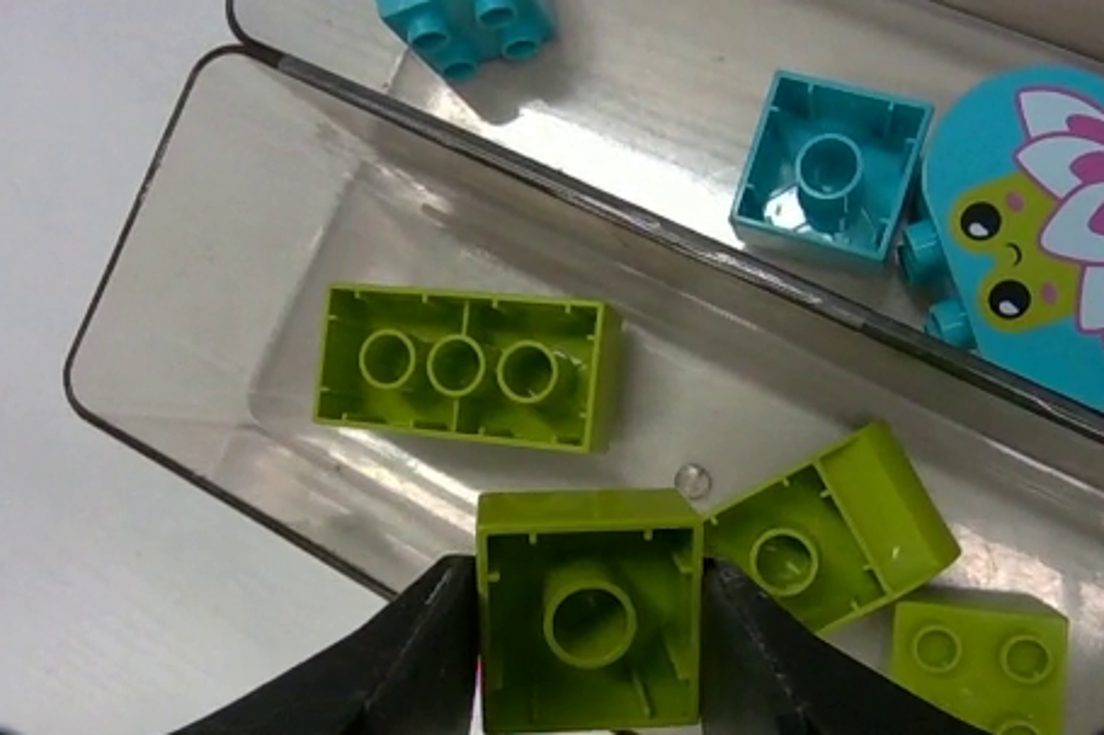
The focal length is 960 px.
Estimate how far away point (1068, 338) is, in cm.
16.6
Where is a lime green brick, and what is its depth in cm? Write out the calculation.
Position in the image: (464, 365)
Edges: (323, 349), (615, 379)
Size in pixels = √((615 − 323)² + (379 − 349)²) = 294 px
Physical size ≈ 6.5 cm
Distance = focal length × physical size / size in pixels = 960 × 6.5 / 294 = 21.2 cm
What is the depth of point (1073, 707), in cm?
19.4
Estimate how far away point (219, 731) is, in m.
0.08
